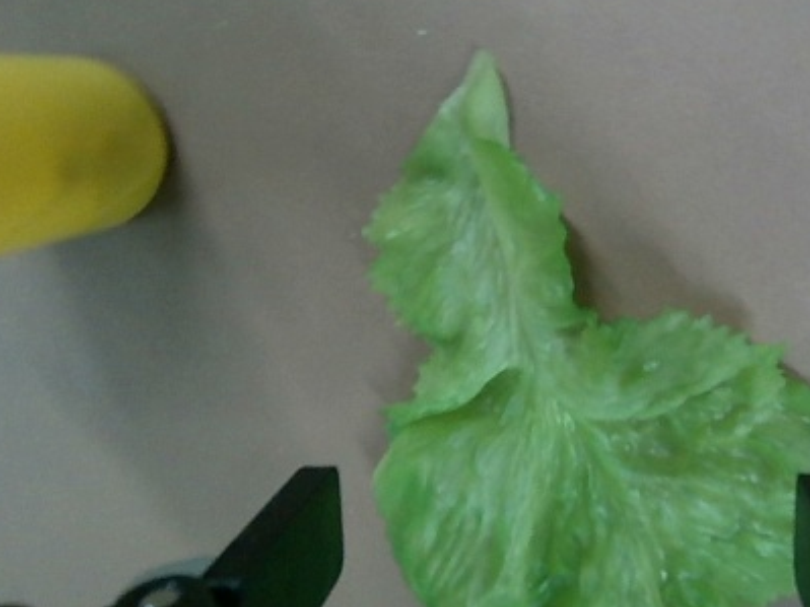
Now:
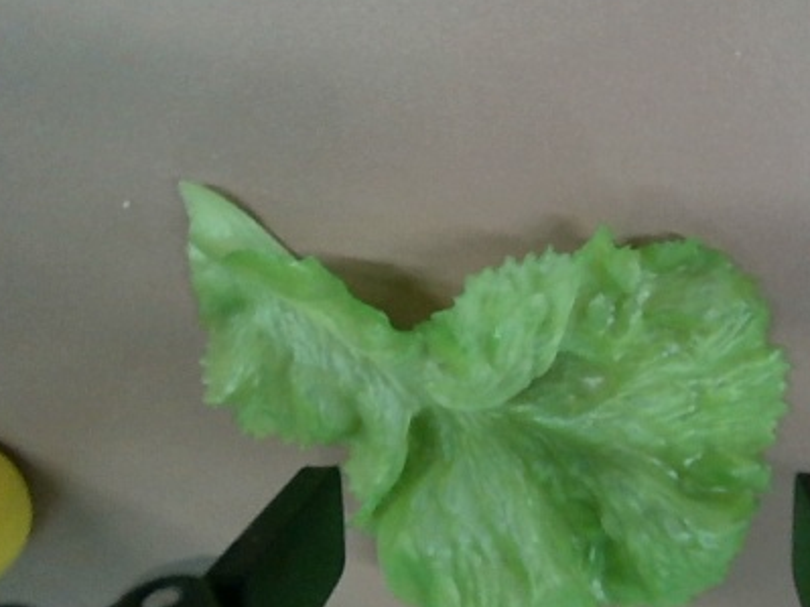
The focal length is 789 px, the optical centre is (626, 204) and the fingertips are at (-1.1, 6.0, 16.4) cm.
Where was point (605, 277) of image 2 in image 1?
[746, 380]
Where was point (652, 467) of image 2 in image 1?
[655, 557]
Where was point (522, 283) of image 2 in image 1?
[702, 345]
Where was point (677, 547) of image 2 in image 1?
out of view
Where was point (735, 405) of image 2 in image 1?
[761, 560]
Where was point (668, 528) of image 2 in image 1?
out of view
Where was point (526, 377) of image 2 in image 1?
[630, 413]
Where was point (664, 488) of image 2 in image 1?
[653, 582]
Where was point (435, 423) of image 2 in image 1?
[514, 385]
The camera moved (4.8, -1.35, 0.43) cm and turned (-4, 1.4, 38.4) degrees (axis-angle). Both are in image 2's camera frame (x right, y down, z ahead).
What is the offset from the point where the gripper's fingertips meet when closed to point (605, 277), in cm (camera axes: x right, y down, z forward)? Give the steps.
Same point in image 1: (746, 380)
Lens distortion: small
Corrected for the turn = (746, 380) rotated by (4, -1.4, -38.4) degrees = (791, 222)
Parallax in x = 791 - 605 = 186 px
Pixels from centre = 791 - 626 = 165 px
Depth = (focal length * move right - pixels from centre * move ahead) / parallax = (789 * 4.8 - 165 * 0.43) / 186 = (3787.2 - 70.95) / 186 = 3716.25 / 186 = 20.0 cm
Right of the camera = (x - centre x) * depth / focal length = (605 - 626) * 20.0 / 789 = -0.5 cm
Down from the camera = (y - centre y) * depth / focal length = (277 - 204) * 20.0 / 789 = 1.9 cm
From the fingertips = (right, down, depth) - fingertips = (-0.5, 1.9, 20.0) - (-1.1, 6.0, 16.4) = (0.6, -4.1, 3.6) cm
Between the fingers? no
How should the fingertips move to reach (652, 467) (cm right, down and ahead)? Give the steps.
Same point in image 1: (655, 557)
Lens distortion: small
Corrected for the turn = (655, 557) rotated by (4, -1.4, -38.4) degrees = (826, 411)
Parallax in x = 826 - 652 = 174 px
Pixels from centre = 826 - 626 = 200 px
Depth = (focal length * move right - pixels from centre * move ahead) / parallax = (789 * 4.8 - 200 * 0.43) / 174 = (3787.2 - 86) / 174 = 3701.2 / 174 = 21.3 cm
Right of the camera = (x - centre x) * depth / focal length = (652 - 626) * 21.3 / 789 = 0.7 cm
Down from the camera = (y - centre y) * depth / focal length = (467 - 204) * 21.3 / 789 = 7.1 cm
From the fingertips = (right, down, depth) - fingertips = (0.7, 7.1, 21.3) - (-1.1, 6.0, 16.4) = (1.8, 1.1, 4.9) cm
Between the fingers? no
